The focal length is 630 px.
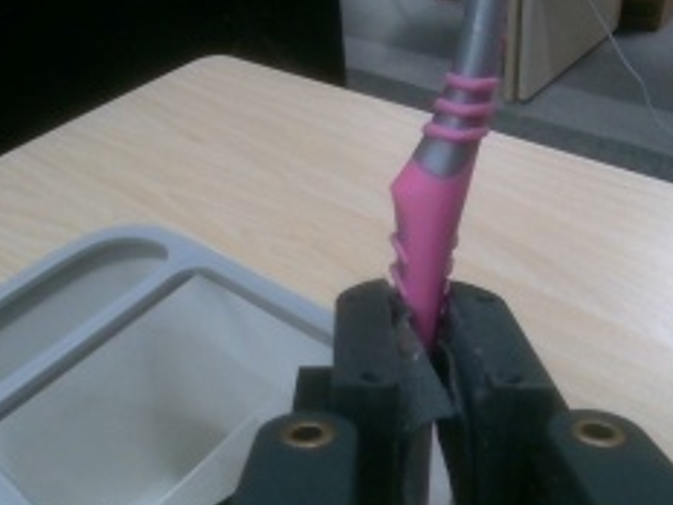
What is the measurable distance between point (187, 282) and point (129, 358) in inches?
1.00

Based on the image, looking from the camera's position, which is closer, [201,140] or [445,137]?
[445,137]

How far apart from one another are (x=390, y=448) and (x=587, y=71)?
1.979 metres

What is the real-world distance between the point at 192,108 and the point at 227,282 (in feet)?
1.202

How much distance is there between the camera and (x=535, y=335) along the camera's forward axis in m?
0.284

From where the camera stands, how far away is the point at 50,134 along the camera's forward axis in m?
0.499

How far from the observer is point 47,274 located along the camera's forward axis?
0.181 meters

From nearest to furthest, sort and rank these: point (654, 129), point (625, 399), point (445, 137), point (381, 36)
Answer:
point (445, 137), point (625, 399), point (654, 129), point (381, 36)

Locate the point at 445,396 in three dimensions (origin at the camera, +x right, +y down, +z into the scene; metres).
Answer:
(0.015, 0.020, 0.084)

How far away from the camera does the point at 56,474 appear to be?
0.160 metres

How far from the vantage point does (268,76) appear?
53.1cm

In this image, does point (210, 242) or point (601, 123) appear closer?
point (210, 242)

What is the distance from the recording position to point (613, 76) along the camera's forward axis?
178.4cm

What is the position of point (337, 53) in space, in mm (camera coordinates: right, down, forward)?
(3, -324, 1052)

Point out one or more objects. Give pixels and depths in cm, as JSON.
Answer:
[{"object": "toothbrush", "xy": [433, 219], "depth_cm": 9.2}]

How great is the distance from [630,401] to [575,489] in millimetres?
217

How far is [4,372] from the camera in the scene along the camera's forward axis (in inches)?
6.52

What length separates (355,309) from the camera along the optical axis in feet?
0.308
